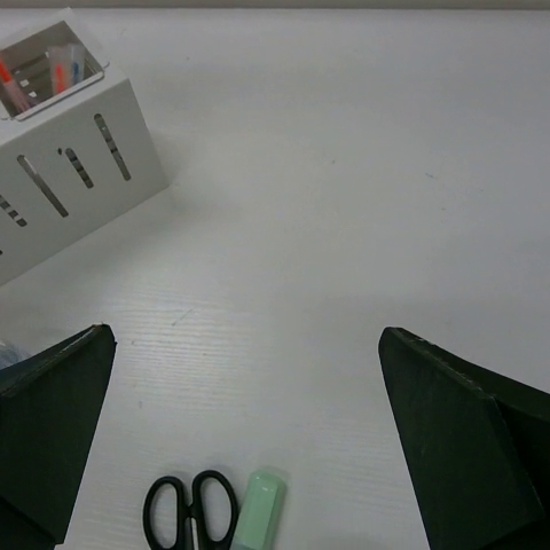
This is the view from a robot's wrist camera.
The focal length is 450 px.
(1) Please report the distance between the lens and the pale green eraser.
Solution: The distance between the lens and the pale green eraser is 29.0 cm.
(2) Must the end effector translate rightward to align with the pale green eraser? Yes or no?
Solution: yes
